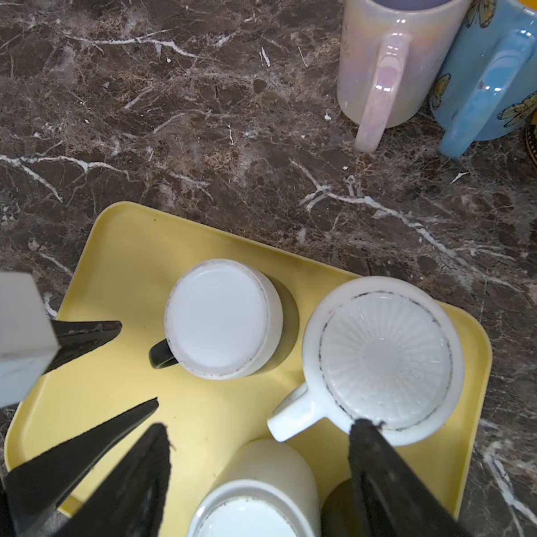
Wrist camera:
When adding a border on one side to centre the bottom-up cream mug seen at <381, 343>, which side is left without a border, right or left?
left
The pink mug seen at <396, 34> would vanish from the frame earliest under a pan in which direction, left or right?
left
Pushing the black handle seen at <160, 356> away from the bottom-up cream mug seen at <381, 343>: right or left, camera view?
left
If the pink mug seen at <396, 34> swapped spots with whatever lies at the centre of the frame, would the pink mug seen at <396, 34> head left or right?
left
Sweeping your eyes across the image from right to left, which do you reach first, the black handle or the blue yellow-lined mug seen at <522, 43>?
the blue yellow-lined mug
